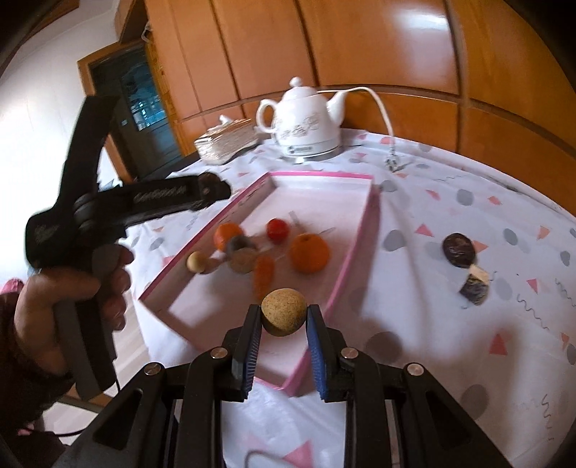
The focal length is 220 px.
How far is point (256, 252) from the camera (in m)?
0.230
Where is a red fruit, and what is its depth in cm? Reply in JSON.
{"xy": [278, 229], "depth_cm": 25.8}
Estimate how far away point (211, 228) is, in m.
0.290
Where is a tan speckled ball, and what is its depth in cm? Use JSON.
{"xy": [283, 311], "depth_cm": 11.2}
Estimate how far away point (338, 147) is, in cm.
47.0
